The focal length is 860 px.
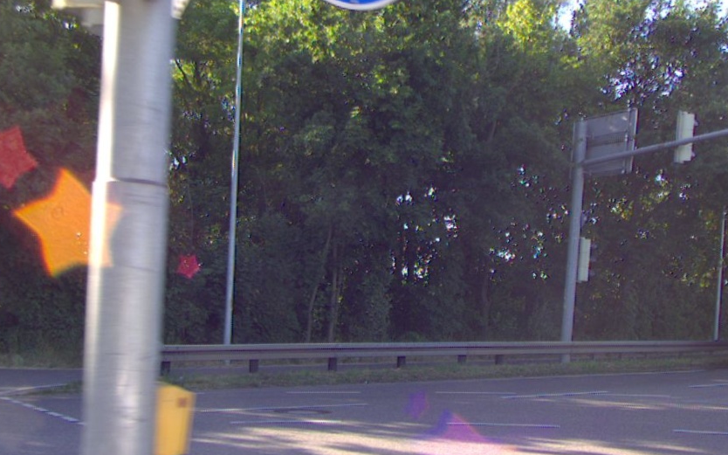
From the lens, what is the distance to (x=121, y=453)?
7.64 m

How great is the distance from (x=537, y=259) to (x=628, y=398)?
20.3 metres

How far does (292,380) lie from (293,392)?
2.48 m

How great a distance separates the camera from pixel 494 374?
1953cm

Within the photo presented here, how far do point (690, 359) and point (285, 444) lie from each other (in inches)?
821

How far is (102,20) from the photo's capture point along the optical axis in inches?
88.3

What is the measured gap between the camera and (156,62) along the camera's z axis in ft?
7.39

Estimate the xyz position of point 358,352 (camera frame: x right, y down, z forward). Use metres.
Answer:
(-0.16, 3.14, 22.26)

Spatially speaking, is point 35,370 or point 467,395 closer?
point 467,395

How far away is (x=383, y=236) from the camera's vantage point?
2382 cm

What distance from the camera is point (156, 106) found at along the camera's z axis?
237cm

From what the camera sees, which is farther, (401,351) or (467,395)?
(401,351)

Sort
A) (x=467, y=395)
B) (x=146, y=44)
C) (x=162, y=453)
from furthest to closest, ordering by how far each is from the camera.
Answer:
(x=467, y=395), (x=162, y=453), (x=146, y=44)

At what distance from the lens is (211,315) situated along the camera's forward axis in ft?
70.1

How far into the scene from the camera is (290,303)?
82.3 feet

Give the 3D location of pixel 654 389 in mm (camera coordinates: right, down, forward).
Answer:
(5451, 2952, 16420)

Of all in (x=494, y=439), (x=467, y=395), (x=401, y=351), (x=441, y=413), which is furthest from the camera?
(x=401, y=351)

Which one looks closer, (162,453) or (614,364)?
(162,453)

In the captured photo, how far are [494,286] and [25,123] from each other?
17.6m

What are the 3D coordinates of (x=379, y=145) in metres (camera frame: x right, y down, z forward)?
(0.32, -1.80, 20.44)

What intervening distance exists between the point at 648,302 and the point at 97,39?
33243 millimetres

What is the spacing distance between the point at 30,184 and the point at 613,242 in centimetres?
2061

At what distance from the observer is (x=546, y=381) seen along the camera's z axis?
17650 mm
